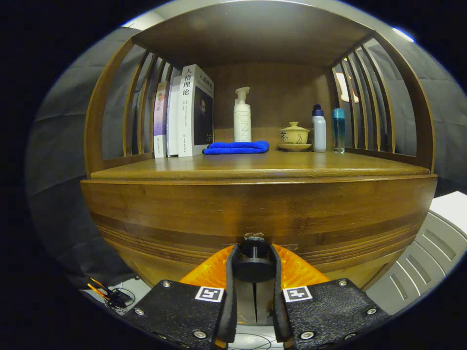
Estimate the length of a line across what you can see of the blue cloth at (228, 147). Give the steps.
True size ≈ 14.4 cm
Opposite edges: (203, 149), (268, 146)
Size in the image = √((268 − 203)² + (149 − 146)²) = 65 px
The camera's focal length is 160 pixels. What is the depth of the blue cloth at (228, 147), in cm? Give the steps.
Depth = focal length × true size / size in the image = 160 × 14.4 / 65 = 35.4 cm
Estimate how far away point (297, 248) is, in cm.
15.3
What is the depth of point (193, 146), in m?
0.330
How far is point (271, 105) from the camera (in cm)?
43.9
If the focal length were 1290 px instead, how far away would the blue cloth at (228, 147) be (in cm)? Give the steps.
Depth = focal length × true size / size in the image = 1290 × 14.4 / 65 = 285.8 cm
